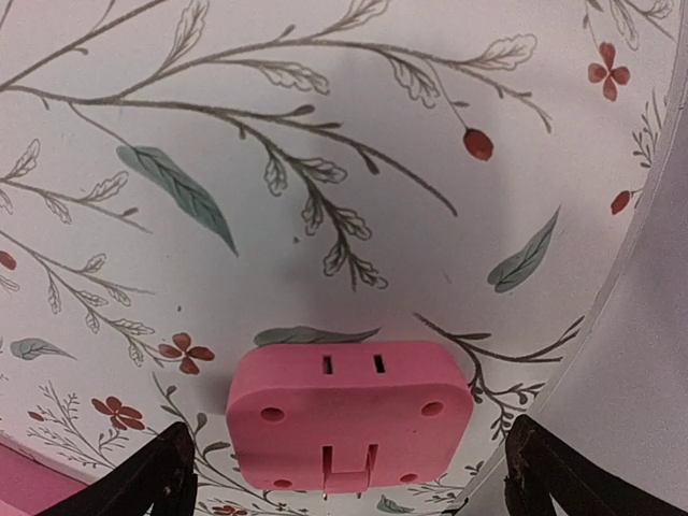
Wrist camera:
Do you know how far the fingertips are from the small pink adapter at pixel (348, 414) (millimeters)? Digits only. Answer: 17
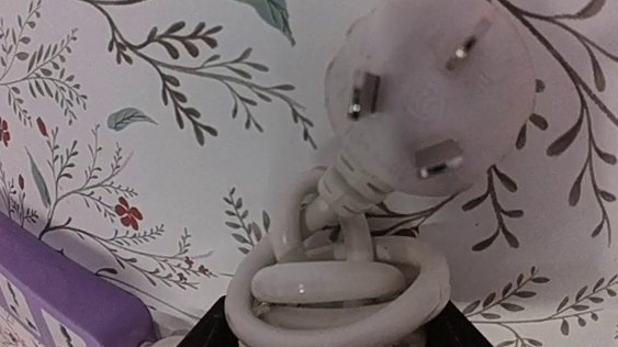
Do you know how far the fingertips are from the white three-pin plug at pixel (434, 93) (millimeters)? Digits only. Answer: 67
